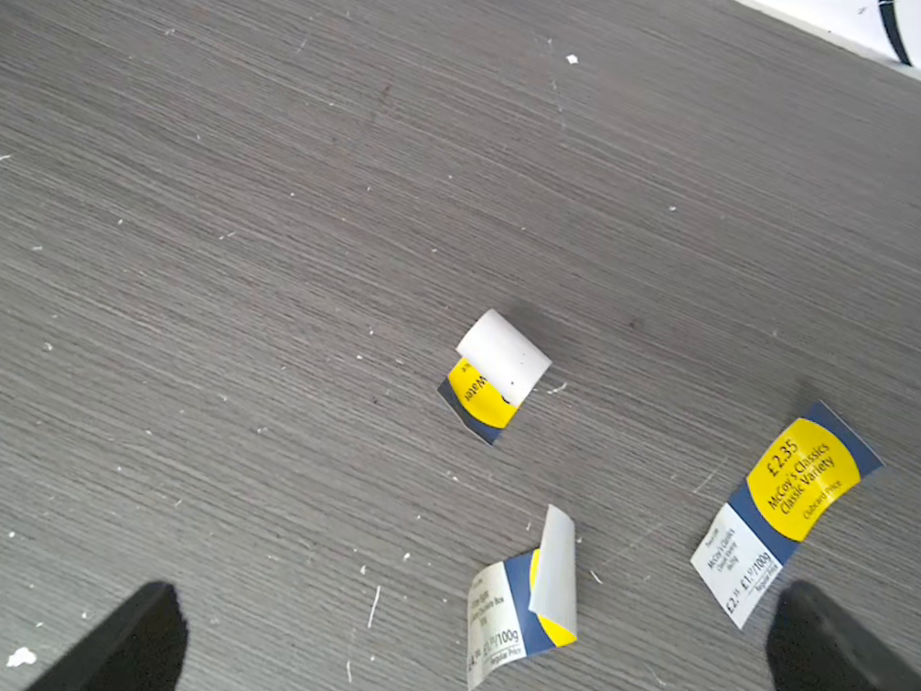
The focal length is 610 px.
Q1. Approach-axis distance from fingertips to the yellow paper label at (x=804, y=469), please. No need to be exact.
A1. 7 in.

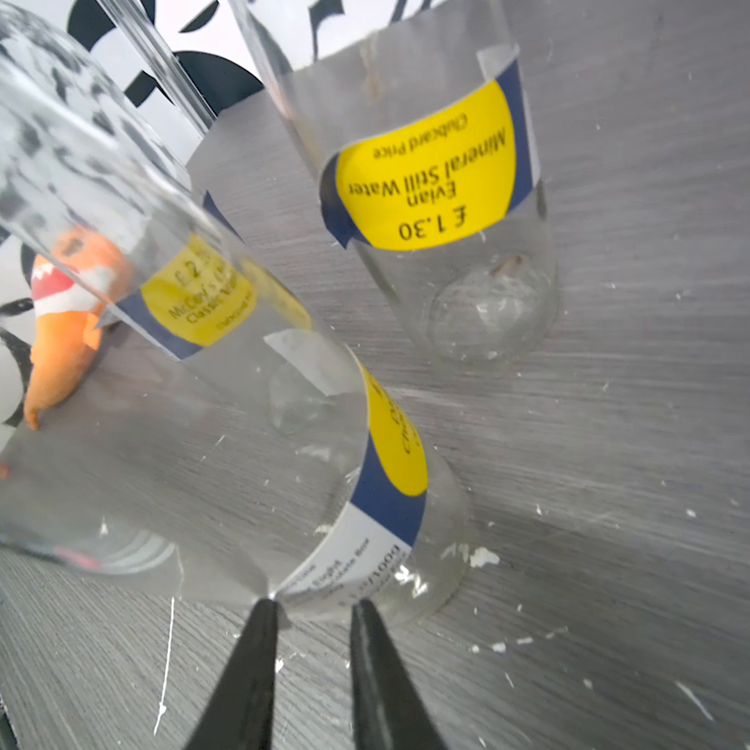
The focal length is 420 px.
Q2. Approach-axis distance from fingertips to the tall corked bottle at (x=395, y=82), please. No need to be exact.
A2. 2 in.

